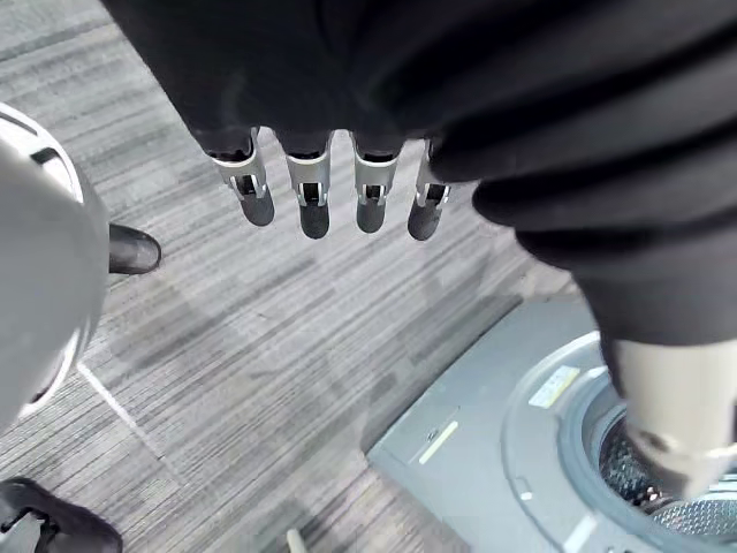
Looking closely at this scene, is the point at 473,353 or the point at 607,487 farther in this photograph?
the point at 473,353

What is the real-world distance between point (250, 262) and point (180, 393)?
0.764 ft

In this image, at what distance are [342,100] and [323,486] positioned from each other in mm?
718

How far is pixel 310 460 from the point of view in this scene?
640mm

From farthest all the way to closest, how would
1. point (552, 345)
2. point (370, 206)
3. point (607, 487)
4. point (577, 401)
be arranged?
point (552, 345)
point (577, 401)
point (607, 487)
point (370, 206)

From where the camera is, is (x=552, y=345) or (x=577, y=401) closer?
(x=577, y=401)

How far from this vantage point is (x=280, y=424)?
2.016 ft

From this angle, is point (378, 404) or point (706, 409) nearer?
point (706, 409)

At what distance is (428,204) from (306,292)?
1.666ft

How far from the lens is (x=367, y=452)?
692 millimetres

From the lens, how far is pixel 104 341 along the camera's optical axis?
0.502 m

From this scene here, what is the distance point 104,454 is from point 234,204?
1.368 feet

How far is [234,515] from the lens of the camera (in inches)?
23.01

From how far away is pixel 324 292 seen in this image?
64.6 cm

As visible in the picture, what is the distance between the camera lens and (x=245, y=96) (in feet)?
0.252

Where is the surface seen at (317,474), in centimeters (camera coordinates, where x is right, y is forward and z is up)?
(-11.2, 64.6, -34.8)

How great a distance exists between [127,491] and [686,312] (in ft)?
2.277

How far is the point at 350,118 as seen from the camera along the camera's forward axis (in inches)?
2.97

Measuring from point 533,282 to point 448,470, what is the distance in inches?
19.75

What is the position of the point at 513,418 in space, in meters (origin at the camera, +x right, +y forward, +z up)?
(0.202, 0.519, -0.197)

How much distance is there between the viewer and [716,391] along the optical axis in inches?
3.14

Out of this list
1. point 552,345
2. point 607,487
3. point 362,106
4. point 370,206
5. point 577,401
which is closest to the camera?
point 362,106

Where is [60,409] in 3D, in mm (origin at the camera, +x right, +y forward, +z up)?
(-440, 481, -171)
